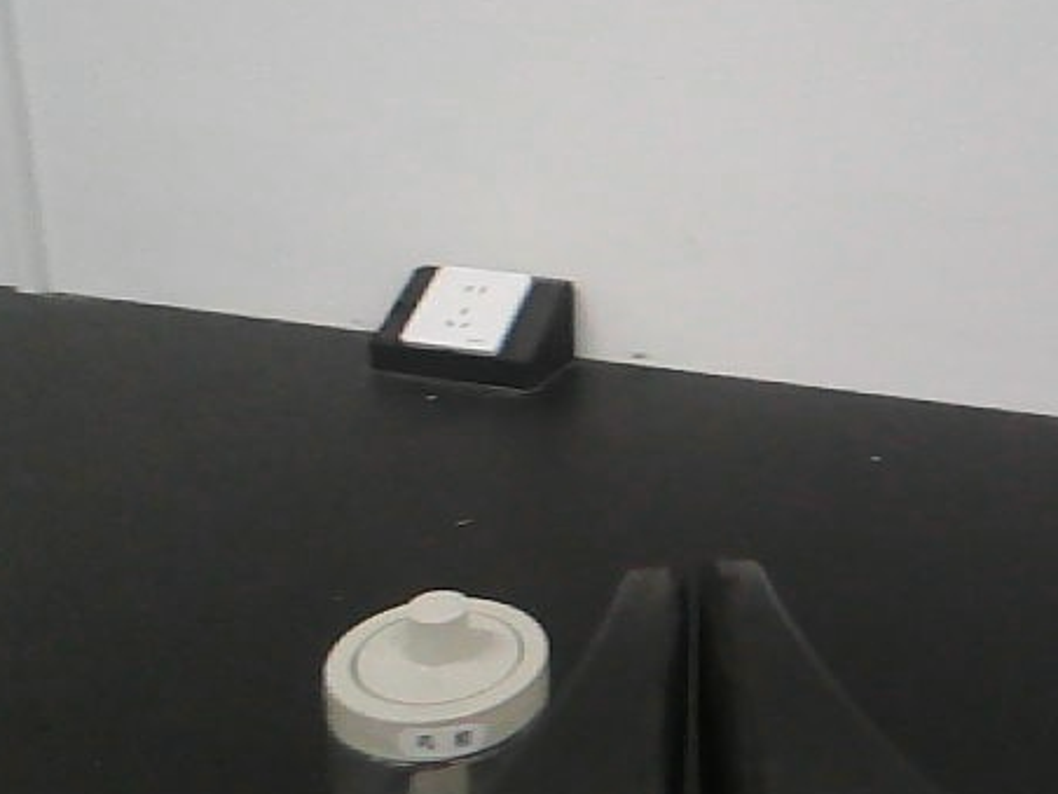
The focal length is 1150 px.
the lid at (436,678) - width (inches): 3.2
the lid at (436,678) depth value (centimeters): 42.0
